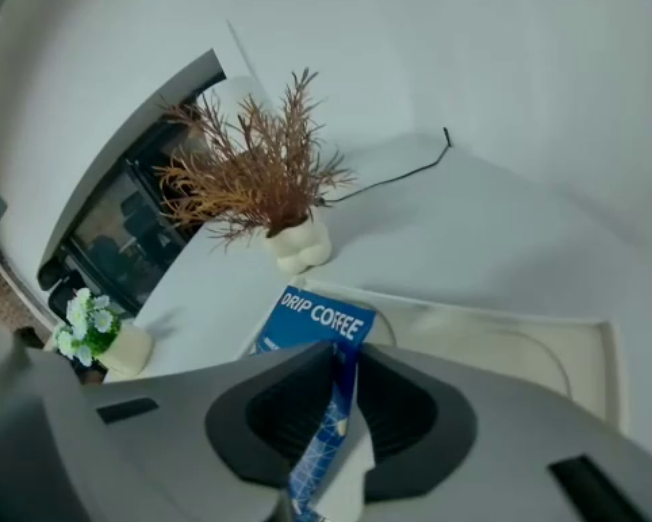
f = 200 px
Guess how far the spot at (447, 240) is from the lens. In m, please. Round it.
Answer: Maybe 0.25 meters.
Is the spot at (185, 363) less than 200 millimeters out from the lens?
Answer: no
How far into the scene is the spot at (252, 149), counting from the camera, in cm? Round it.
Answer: 19 centimeters.
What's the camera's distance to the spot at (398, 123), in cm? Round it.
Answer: I'd say 64 centimeters.
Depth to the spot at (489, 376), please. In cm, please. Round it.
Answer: Its depth is about 6 centimeters.
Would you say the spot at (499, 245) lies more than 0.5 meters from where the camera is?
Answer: no
